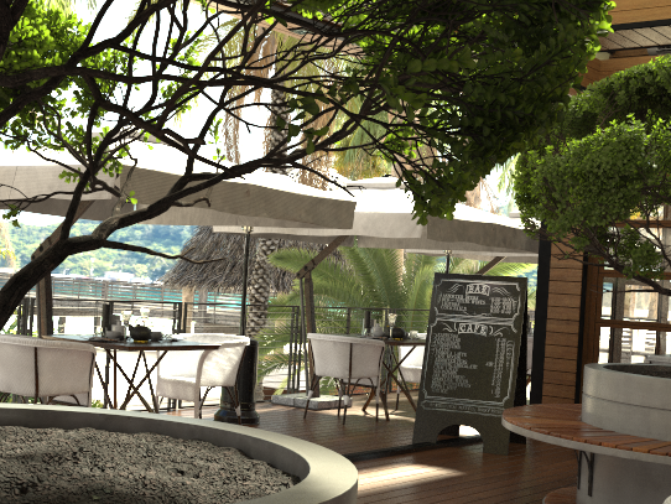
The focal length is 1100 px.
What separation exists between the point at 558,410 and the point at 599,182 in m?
2.07

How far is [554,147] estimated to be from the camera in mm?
6528

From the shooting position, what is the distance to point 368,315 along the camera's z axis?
1066cm

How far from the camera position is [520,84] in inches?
91.5

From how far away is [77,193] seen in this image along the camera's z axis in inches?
104

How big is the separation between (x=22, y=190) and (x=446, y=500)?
3226 mm

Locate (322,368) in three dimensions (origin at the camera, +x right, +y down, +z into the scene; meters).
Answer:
(-0.12, 1.05, 9.90)

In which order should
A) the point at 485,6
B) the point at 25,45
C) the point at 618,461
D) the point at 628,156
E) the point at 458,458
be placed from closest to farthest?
1. the point at 485,6
2. the point at 25,45
3. the point at 628,156
4. the point at 618,461
5. the point at 458,458

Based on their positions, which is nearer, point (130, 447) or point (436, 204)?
point (436, 204)

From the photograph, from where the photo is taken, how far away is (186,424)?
9.88ft

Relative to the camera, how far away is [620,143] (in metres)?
5.55

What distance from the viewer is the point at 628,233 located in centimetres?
739

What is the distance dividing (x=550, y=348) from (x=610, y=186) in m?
4.78

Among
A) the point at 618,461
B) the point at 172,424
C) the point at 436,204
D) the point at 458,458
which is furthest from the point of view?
the point at 458,458

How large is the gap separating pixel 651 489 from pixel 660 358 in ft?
12.8

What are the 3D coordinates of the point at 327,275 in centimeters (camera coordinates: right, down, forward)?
(-13, 38, 1745)

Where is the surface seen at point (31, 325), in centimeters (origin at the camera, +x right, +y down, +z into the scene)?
(-242, 58, 862)

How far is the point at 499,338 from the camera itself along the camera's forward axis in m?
8.84

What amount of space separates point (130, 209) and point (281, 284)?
54.3ft

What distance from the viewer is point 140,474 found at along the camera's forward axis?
227 cm

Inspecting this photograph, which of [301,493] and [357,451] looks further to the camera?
[357,451]

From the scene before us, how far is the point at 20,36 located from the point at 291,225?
5.28m

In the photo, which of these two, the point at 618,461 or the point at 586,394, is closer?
the point at 618,461
